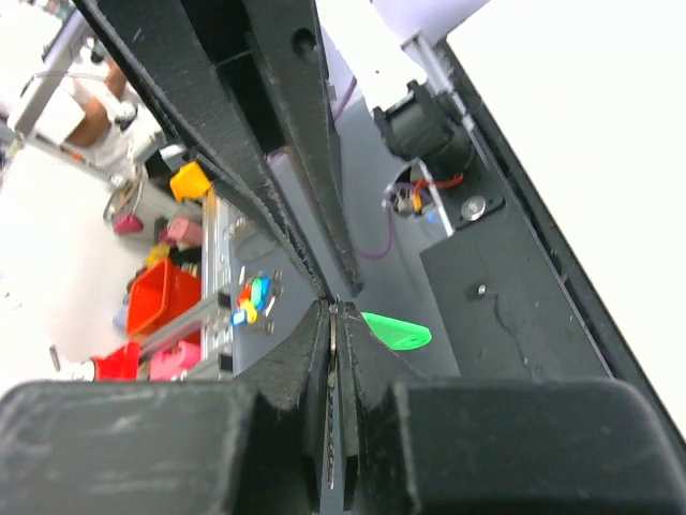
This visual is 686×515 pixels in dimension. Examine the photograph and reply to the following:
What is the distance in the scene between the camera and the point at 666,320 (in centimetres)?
36.3

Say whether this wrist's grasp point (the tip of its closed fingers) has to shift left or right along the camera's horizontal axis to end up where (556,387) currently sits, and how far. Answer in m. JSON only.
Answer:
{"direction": "right", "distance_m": 0.020}

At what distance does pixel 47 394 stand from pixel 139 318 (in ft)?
6.939

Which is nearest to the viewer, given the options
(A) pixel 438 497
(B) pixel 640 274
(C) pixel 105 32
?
(A) pixel 438 497

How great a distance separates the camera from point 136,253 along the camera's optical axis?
2619 mm

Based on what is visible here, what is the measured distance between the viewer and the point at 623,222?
0.412 metres

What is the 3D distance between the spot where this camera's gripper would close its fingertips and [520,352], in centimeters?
34.3

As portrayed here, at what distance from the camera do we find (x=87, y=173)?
2.647 m

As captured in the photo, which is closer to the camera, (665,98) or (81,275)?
(665,98)

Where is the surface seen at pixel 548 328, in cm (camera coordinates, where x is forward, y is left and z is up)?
(42.0, -20.8, -7.3)

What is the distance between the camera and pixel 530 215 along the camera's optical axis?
1.597ft

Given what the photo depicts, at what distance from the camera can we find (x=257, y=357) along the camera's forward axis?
674mm

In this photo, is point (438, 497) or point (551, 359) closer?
point (438, 497)

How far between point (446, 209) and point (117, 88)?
1.181 m

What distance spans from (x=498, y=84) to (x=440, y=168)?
15.6 cm

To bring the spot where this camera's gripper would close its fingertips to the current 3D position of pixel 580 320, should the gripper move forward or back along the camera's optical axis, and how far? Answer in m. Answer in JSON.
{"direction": "forward", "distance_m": 0.257}

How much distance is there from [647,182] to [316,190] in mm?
418

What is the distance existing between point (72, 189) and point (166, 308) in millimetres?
1303

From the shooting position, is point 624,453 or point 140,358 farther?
point 140,358

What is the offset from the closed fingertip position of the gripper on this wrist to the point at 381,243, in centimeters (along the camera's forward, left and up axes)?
(44.8, -6.0, 3.7)

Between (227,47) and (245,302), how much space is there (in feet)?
2.070

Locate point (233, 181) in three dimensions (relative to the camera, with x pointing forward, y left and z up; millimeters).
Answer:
(133, 34, 23)

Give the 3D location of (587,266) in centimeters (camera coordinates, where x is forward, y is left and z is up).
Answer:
(41.9, -24.7, -1.0)

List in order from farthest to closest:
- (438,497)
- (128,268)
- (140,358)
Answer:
1. (128,268)
2. (140,358)
3. (438,497)

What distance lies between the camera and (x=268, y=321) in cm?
68.7

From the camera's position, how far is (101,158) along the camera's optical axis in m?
1.489

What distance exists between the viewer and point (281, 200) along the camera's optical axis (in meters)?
0.135
